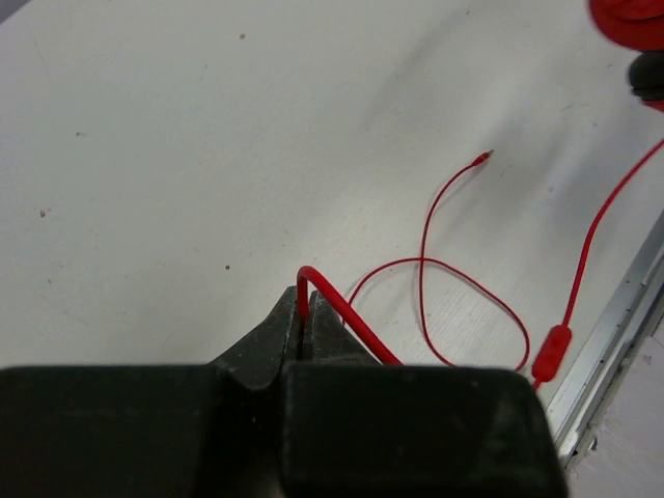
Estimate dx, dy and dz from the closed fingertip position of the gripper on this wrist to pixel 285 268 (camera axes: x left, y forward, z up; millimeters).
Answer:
(32, 245, 2)

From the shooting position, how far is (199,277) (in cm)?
38.9

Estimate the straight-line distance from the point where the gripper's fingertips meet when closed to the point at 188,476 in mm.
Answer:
115

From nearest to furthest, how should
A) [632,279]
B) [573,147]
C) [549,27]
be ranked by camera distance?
[632,279], [573,147], [549,27]

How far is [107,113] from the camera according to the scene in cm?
43.1

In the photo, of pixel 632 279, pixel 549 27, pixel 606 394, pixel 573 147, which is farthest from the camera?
pixel 549 27

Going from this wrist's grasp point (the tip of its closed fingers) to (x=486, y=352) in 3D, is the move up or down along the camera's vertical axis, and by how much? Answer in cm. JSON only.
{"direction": "down", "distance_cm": 7.6}

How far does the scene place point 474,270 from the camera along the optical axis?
1.311 feet

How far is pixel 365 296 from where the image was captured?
1.278 feet

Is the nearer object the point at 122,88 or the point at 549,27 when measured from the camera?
the point at 122,88

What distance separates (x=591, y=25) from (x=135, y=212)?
1.845 feet

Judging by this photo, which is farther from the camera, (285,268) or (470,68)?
(470,68)

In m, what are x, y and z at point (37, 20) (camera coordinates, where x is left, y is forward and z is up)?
(0.324, 0.457, 0.264)

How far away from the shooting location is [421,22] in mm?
474

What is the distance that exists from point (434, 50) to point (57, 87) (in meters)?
0.42

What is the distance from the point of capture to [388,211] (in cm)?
41.3

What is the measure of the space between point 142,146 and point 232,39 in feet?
0.53

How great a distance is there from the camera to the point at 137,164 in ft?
1.37

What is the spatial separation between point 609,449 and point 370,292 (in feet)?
0.83

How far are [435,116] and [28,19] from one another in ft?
1.54

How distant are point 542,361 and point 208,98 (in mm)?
430

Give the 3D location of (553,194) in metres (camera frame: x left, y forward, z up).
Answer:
(-0.240, 0.423, 0.061)

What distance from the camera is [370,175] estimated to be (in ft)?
1.39

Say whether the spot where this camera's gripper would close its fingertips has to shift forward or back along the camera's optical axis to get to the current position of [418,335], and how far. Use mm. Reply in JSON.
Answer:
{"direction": "forward", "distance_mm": 232}

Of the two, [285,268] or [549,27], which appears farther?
[549,27]

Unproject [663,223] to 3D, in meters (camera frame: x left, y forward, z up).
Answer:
(-0.354, 0.420, 0.031)

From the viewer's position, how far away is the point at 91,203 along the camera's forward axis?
405mm
